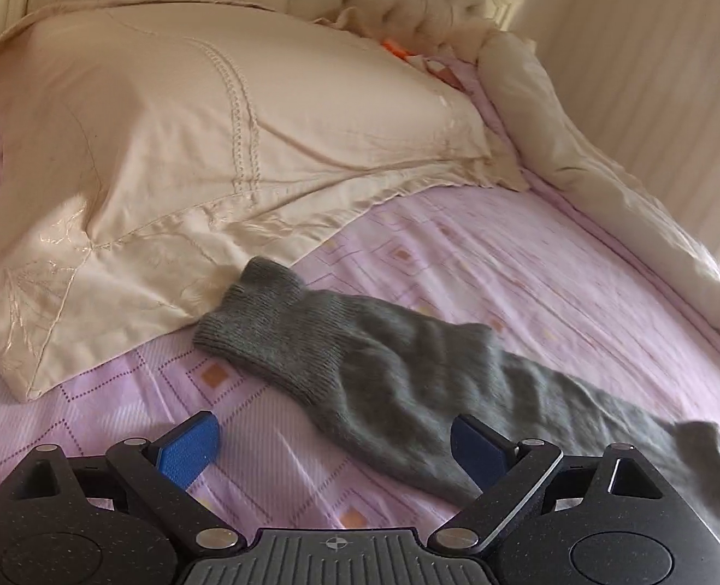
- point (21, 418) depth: 101 mm.
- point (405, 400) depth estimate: 170 mm.
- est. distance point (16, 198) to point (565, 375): 362 mm.
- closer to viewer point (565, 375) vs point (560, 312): Point (565, 375).
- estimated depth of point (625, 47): 1604 mm.
